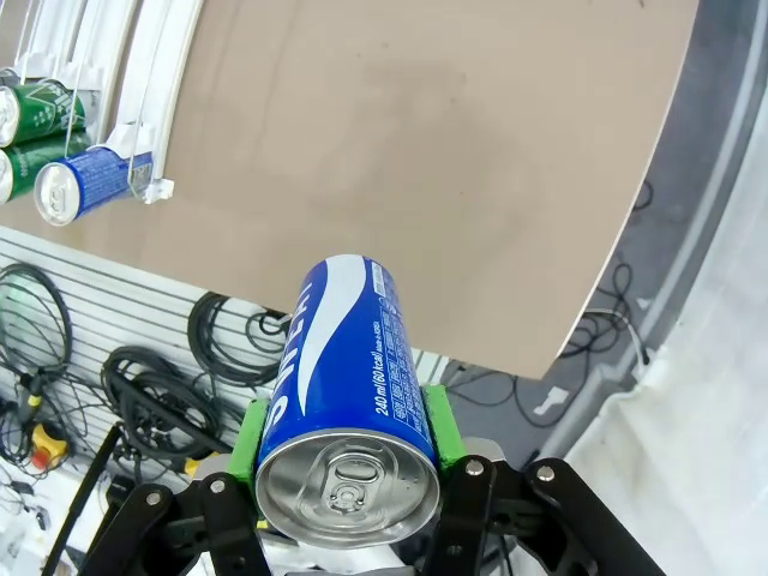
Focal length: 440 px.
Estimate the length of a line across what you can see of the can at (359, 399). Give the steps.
Physical size ≈ 4.3 cm
Edges: (269, 411), (419, 392)
Size in pixels = sqrt((419 - 269)^2 + (411 - 392)^2) = 151 px
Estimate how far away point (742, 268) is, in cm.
121.5
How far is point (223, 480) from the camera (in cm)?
9.6
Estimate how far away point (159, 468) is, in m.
0.759
